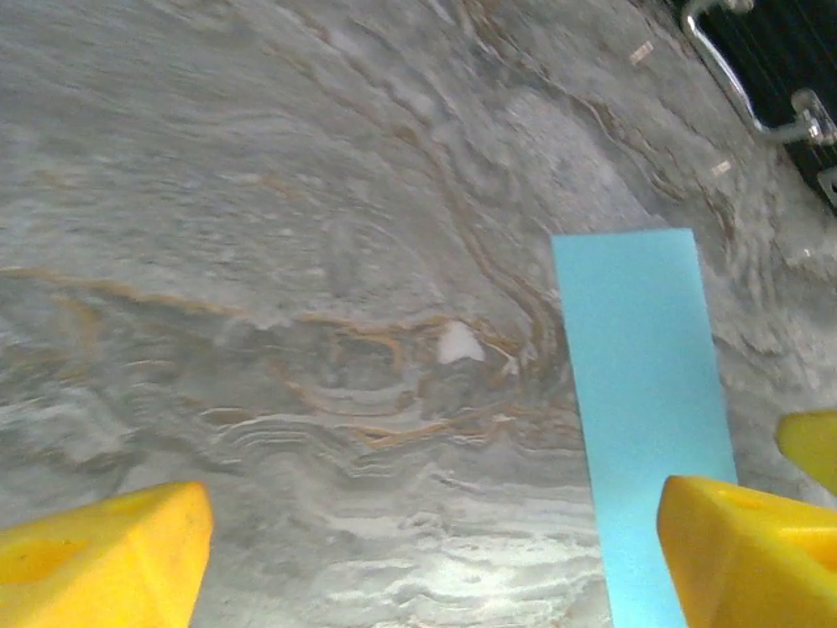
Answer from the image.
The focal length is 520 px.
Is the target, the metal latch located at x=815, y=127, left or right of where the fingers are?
right

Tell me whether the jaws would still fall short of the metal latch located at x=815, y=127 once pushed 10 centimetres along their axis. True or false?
true

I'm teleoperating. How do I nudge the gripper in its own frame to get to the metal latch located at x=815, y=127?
22.2 centimetres right, 4.3 centimetres up, 24.6 centimetres forward

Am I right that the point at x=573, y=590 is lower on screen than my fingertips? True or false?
true

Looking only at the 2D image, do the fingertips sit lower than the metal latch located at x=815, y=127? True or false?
true

